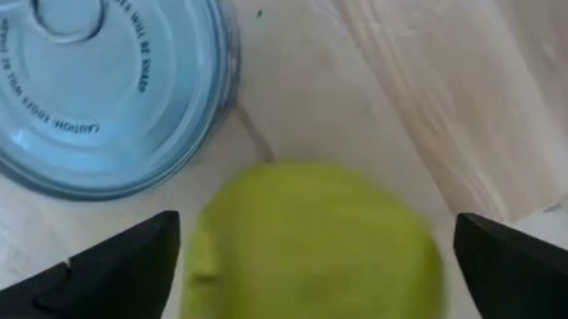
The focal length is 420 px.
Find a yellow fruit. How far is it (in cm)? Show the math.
Location: (314, 309)
Edges: (186, 275), (442, 275)
Size in pixels = 442 - 186 = 256 px
Real size ~ 6.3 cm
Depth = focal length * real size / size in pixels = 420 * 6.3 / 256 = 10.3 cm
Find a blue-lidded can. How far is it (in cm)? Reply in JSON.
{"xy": [79, 34], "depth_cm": 11.5}
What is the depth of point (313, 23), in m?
0.139
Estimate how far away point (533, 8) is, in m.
0.132
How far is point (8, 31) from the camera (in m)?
0.116
